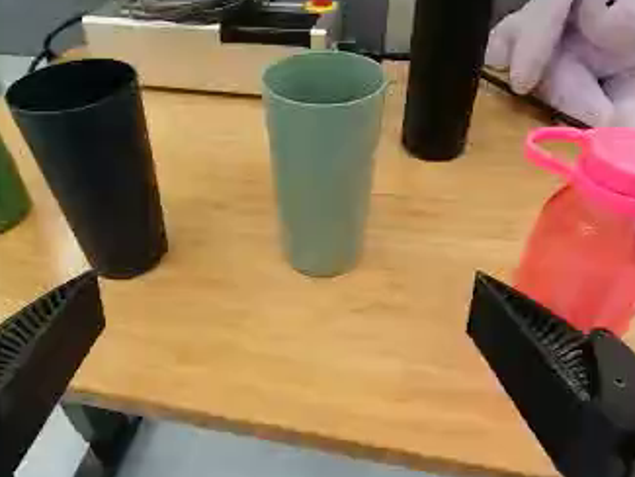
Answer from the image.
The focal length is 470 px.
**Question:** If the black cup were dragged vertically to the bottom of the photo, would the bottom-right quarter contain it?
**Answer:** no

**Question:** For someone looking through this camera's viewfinder, is the black cup on their left or right?
**Answer:** left

